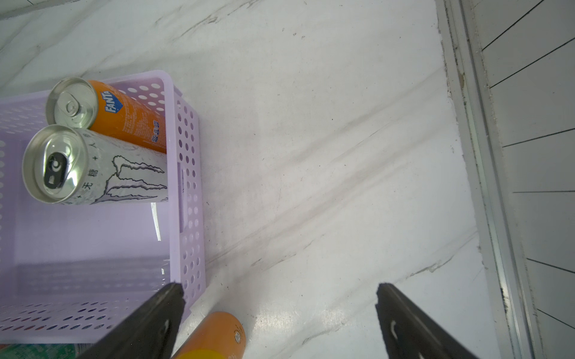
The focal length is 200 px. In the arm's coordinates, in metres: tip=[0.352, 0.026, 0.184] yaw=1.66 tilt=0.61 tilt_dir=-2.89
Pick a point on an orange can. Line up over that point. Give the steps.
Orange can: at (216, 340)
Where the gripper would land: (295, 240)
Gap right in the picture ≈ -0.078 m
Gap up in the picture ≈ -0.088 m
Picture right, in the arm's axes = (cos(yaw), sin(yaw)) = (cos(1.66), sin(1.66)) = (-0.089, 0.996)
Picture up, in the arm's axes = (-sin(yaw), cos(yaw)) = (-0.996, -0.089)
Move = gap right * picture right + gap up * picture up = -0.078 * (-0.089, 0.996) + (-0.088) * (-0.996, -0.089) = (0.095, -0.070) m
Goal = tip + move = (0.352, 0.026) + (0.095, -0.070) = (0.447, -0.044) m
Length of the move = sqrt(0.095^2 + (-0.070)^2) = 0.118 m
Lined up before moving (within 0.02 m)? 0.118 >= 0.02, so no
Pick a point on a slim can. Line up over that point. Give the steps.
Slim can: at (81, 167)
Where the gripper would land: (295, 240)
Gap right in the picture ≈ -0.148 m
Gap up in the picture ≈ 0.063 m
Picture right, in the arm's axes = (cos(yaw), sin(yaw)) = (cos(1.66), sin(1.66)) = (-0.089, 0.996)
Picture up, in the arm's axes = (-sin(yaw), cos(yaw)) = (-0.996, -0.089)
Move = gap right * picture right + gap up * picture up = -0.148 * (-0.089, 0.996) + 0.063 * (-0.996, -0.089) = (-0.050, -0.153) m
Goal = tip + move = (0.352, 0.026) + (-0.050, -0.153) = (0.302, -0.127) m
Length of the move = sqrt((-0.050)^2 + (-0.153)^2) = 0.161 m
Lined up before moving (within 0.02 m)? 0.161 >= 0.02, so no
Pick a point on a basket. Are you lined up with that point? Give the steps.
Basket: at (86, 259)
Where the gripper would land: (295, 240)
Gap right in the picture ≈ -0.307 m
Gap up in the picture ≈ -0.034 m
Picture right, in the arm's axes = (cos(yaw), sin(yaw)) = (cos(1.66), sin(1.66)) = (-0.089, 0.996)
Picture up, in the arm's axes = (-sin(yaw), cos(yaw)) = (-0.996, -0.089)
Move = gap right * picture right + gap up * picture up = -0.307 * (-0.089, 0.996) + (-0.034) * (-0.996, -0.089) = (0.061, -0.303) m
Goal = tip + move = (0.352, 0.026) + (0.061, -0.303) = (0.413, -0.277) m
Length of the move = sqrt(0.061^2 + (-0.303)^2) = 0.309 m
Lined up (within 0.02 m)? 0.309 >= 0.02, so no
